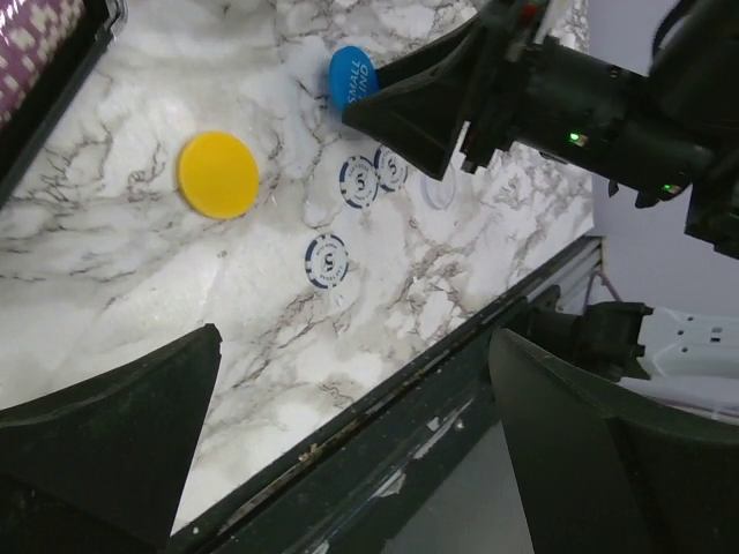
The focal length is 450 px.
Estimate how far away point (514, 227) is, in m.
0.551
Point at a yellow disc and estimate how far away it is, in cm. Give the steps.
Pixel: (216, 170)
Edge pixels: (218, 132), (218, 218)
Apparent size = 218 - 132 = 86 px
Real size ≈ 5.0 cm
Depth = focal length · real size / apparent size = 450 · 5.0 / 86 = 26.2 cm
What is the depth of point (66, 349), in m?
0.217
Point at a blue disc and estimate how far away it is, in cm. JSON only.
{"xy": [352, 77], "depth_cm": 30.5}
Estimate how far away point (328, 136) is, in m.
0.326
